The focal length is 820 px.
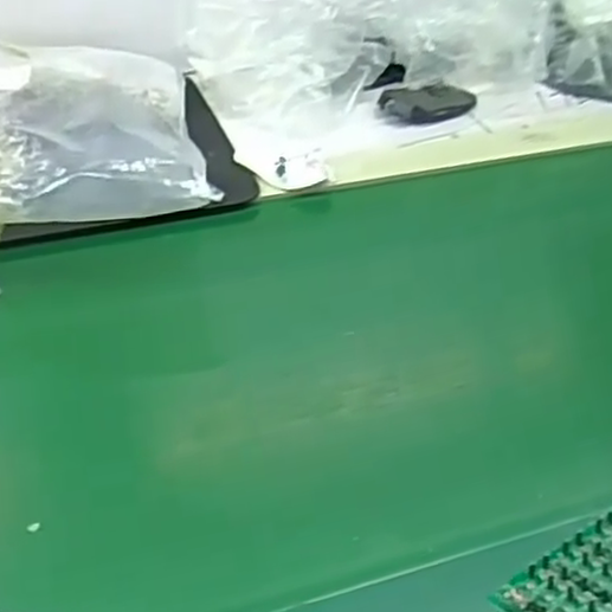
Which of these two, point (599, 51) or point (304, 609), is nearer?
point (304, 609)

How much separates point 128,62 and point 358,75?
23.6 cm

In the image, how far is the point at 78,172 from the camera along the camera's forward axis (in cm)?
58.0

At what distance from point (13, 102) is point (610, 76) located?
63.5 cm

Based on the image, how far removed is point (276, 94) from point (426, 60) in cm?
17.3

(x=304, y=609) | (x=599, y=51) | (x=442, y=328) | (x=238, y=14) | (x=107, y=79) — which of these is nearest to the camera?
(x=304, y=609)

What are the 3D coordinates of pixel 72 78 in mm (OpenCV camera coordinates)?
(-205, -199, 742)

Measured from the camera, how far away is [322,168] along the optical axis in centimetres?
76.1

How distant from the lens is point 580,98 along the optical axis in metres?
0.936

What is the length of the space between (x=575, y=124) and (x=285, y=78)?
31.3cm

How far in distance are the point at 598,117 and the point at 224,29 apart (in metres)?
0.410

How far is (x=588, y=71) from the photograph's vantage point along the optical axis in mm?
951

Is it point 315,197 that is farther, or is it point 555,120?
point 555,120

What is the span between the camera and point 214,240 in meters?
0.739

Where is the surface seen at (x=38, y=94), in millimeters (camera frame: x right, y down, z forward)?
(-243, -192, 769)

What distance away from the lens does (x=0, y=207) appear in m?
0.581

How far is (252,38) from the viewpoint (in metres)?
0.844

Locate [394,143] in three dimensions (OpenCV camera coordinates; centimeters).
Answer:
(9.3, -16.8, 86.9)

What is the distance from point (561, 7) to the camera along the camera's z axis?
0.980m

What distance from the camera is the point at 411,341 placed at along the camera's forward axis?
2.044ft

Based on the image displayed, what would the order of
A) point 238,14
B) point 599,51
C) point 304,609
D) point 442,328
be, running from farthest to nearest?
point 599,51 → point 238,14 → point 442,328 → point 304,609

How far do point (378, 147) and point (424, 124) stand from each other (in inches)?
2.34

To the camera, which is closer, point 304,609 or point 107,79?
point 304,609
